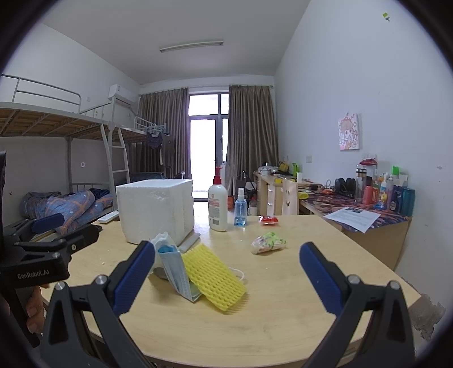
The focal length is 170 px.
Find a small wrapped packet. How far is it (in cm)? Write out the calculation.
Location: (267, 242)
Edges: (265, 233), (269, 251)
Size in pixels = sqrt((269 - 265)^2 + (251 - 233)^2) = 18 px
Actual size ≈ 4.4 cm
Depth = focal length * actual size / size in pixels = 170 * 4.4 / 18 = 41.6 cm
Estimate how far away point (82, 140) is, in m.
2.03
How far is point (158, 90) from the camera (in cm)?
350.7
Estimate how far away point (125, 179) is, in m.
3.18
